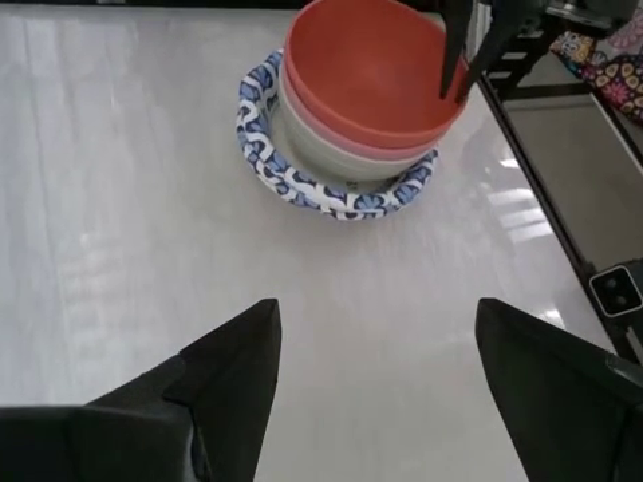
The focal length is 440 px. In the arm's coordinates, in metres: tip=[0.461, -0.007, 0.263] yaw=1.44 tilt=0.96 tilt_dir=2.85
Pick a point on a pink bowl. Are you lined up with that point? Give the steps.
Pink bowl: pixel (375, 153)
Spot straight below the gripper: (279, 459)
Offset right in the image ~ 0.047 m
Offset up in the image ~ 0.200 m
Image right, in the arm's axes = (cos(yaw), sin(yaw)) = (cos(1.44), sin(1.44)) = (0.130, 0.991)
Image up, in the arm's axes = (-sin(yaw), cos(yaw)) = (-0.991, 0.130)
Move = offset right * image right + offset up * image up = 0.047 * (0.130, 0.991) + 0.200 * (-0.991, 0.130) = (-0.192, 0.073) m
New position = tip + move = (0.461, -0.007) + (-0.192, 0.073) = (0.269, 0.066) m
Length of the move = sqrt((-0.192)**2 + 0.073**2) = 0.205 m
Lined up (within 0.02 m)? 0.205 >= 0.02, so no
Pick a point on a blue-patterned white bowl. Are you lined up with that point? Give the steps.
Blue-patterned white bowl: pixel (348, 205)
Spot straight below the gripper: (279, 459)
Offset right in the image ~ 0.036 m
Offset up in the image ~ 0.180 m
Image right, in the arm's axes = (cos(yaw), sin(yaw)) = (cos(1.44), sin(1.44)) = (0.130, 0.991)
Image up, in the arm's axes = (-sin(yaw), cos(yaw)) = (-0.991, 0.130)
Move = offset right * image right + offset up * image up = 0.036 * (0.130, 0.991) + 0.180 * (-0.991, 0.130) = (-0.174, 0.059) m
New position = tip + move = (0.461, -0.007) + (-0.174, 0.059) = (0.287, 0.052) m
Length of the move = sqrt((-0.174)**2 + 0.059**2) = 0.184 m
Lined up (within 0.02 m)? 0.184 >= 0.02, so no
